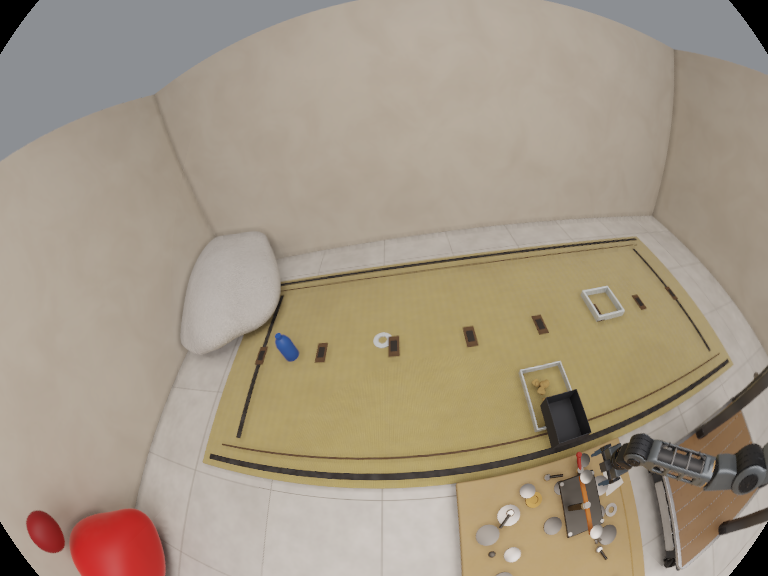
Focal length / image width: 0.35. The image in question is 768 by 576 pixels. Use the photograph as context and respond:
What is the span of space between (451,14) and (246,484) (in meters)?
2.773

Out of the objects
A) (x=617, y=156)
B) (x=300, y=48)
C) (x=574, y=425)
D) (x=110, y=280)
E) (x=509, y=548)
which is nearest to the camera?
(x=509, y=548)

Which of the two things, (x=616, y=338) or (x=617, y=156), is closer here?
(x=616, y=338)

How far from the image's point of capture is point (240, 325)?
57.70 inches

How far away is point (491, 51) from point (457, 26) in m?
0.269

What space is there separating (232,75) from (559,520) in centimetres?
286.0

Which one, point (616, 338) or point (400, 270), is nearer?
point (616, 338)

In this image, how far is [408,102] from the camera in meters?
1.441

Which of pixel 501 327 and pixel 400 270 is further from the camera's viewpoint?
pixel 400 270

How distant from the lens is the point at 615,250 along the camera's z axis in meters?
1.541

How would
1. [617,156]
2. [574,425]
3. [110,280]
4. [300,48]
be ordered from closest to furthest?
1. [574,425]
2. [110,280]
3. [300,48]
4. [617,156]

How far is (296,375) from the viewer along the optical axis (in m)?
1.330

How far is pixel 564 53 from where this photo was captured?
1.051 m

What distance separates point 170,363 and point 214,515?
108.7 centimetres

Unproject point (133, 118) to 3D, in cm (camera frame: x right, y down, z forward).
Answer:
(-175.6, -118.8, 103.7)

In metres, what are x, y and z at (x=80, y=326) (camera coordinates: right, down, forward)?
(-1.603, 0.203, 0.765)

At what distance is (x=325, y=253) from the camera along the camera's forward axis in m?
2.183

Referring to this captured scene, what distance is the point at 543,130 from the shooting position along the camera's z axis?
58.27 inches

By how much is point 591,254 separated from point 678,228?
1.363 m

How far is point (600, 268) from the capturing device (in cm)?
145.1

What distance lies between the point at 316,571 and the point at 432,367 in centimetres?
106.7

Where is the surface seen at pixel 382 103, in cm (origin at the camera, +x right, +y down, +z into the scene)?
(-1.0, -117.3, 144.8)

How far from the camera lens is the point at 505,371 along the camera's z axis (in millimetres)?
1130
